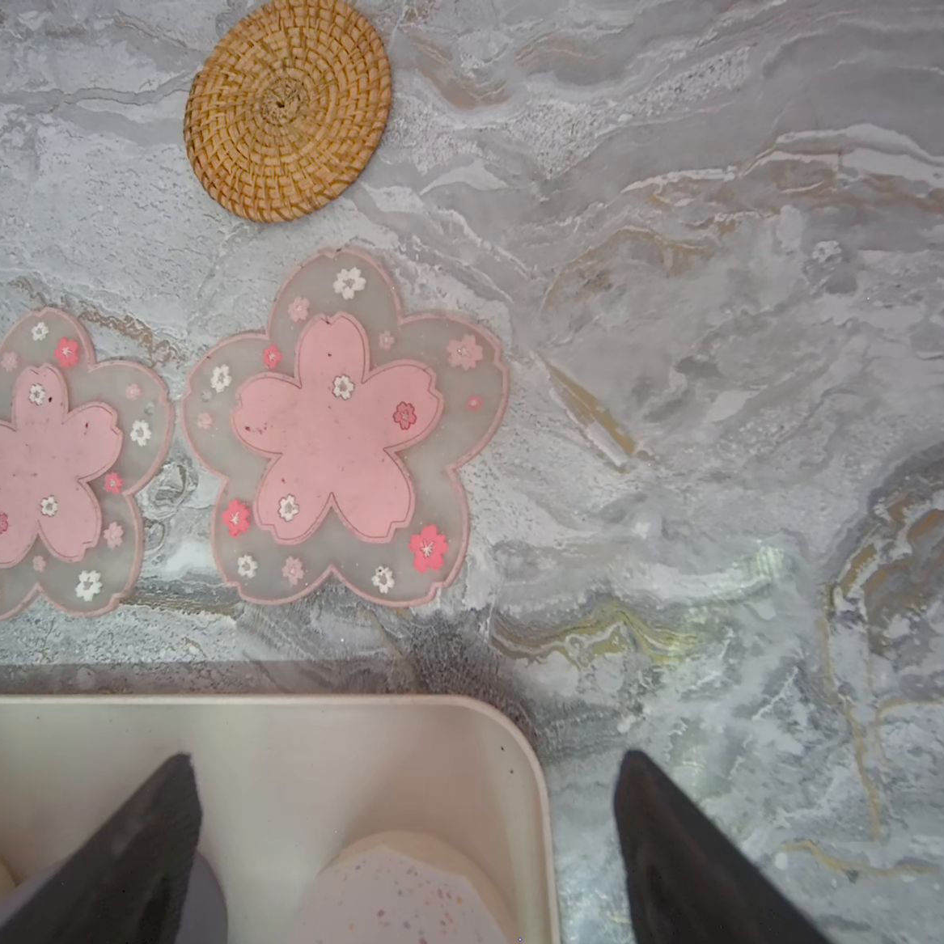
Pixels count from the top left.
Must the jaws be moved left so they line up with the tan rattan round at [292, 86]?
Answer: yes
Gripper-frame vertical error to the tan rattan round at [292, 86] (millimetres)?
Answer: 125 mm up
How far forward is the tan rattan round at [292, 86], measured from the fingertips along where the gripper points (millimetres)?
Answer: 255 mm
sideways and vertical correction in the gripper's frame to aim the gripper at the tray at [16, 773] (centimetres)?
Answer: 18.6 cm left, then 15.6 cm down
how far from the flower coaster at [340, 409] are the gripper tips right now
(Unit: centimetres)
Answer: 17.2 cm
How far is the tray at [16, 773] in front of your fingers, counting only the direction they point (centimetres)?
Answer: 11.8 cm
